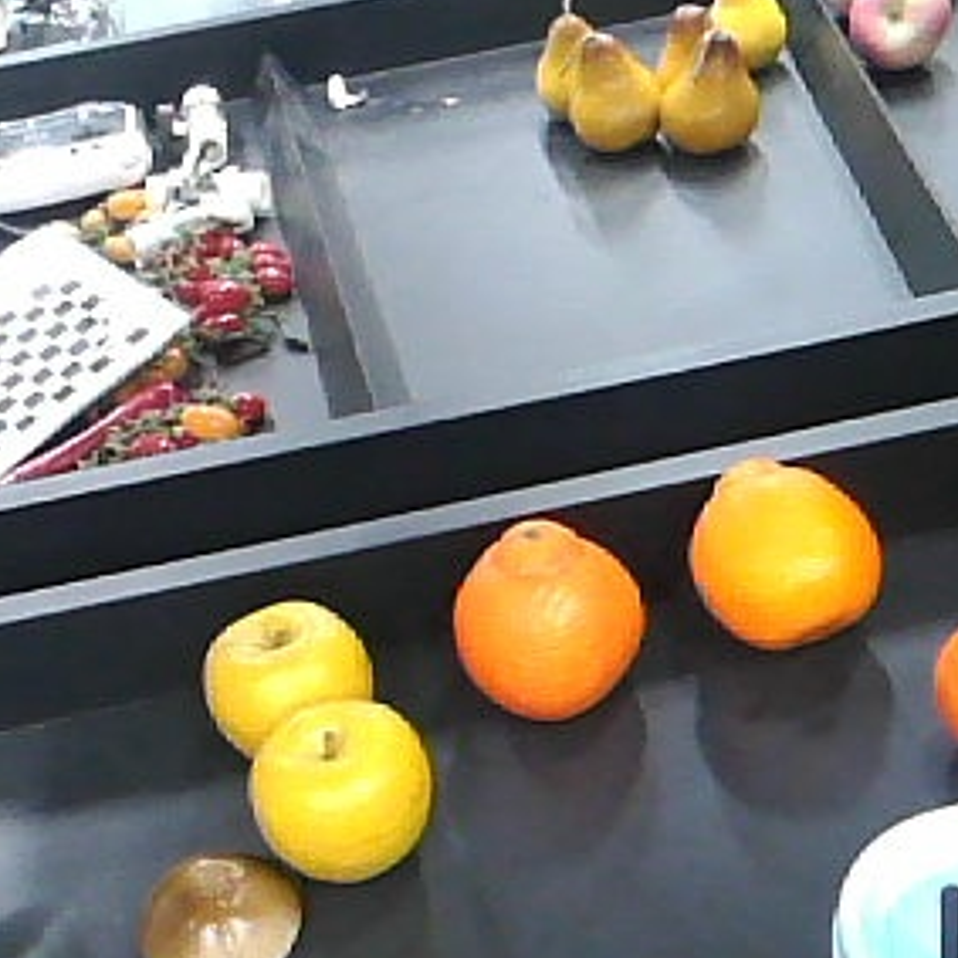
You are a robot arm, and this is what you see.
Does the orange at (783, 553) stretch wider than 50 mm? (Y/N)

Y

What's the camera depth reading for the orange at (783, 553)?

790 mm

